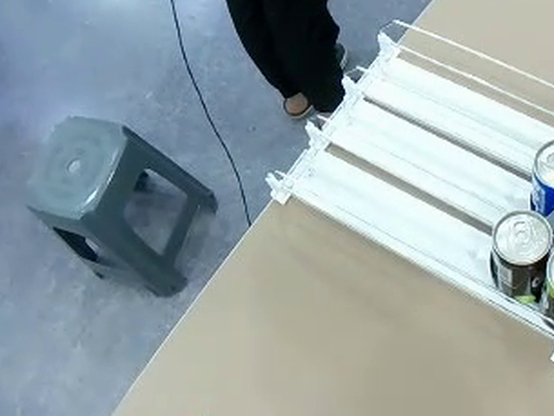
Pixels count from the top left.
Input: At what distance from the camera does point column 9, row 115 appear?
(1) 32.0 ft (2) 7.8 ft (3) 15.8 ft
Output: (2)
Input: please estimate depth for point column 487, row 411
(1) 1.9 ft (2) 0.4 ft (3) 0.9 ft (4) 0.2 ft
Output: (1)
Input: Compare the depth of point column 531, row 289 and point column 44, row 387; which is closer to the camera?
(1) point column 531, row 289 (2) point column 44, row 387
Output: (1)
